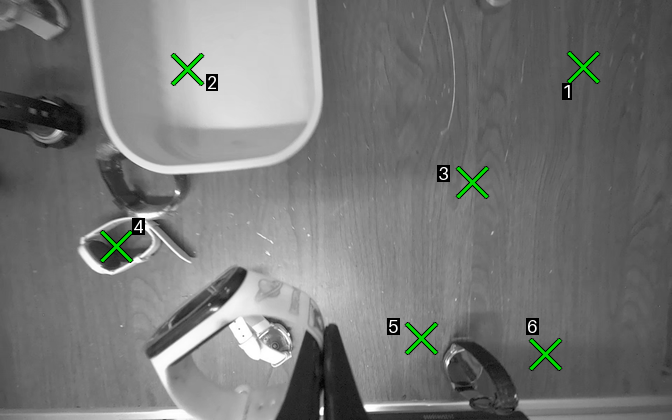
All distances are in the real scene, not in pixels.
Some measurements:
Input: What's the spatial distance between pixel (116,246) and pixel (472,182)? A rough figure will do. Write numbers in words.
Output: thirty-eight centimetres
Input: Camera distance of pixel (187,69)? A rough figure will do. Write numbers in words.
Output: twenty-three centimetres
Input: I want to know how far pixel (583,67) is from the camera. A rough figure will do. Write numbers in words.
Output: twenty-five centimetres
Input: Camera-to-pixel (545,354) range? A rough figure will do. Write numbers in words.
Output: twenty-eight centimetres
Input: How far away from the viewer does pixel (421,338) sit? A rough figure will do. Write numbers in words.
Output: twenty-seven centimetres
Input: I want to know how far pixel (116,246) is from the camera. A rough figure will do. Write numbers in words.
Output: twenty-four centimetres
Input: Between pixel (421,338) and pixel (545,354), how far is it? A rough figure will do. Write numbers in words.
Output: fifteen centimetres
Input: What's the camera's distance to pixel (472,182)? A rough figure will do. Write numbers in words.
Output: twenty-six centimetres
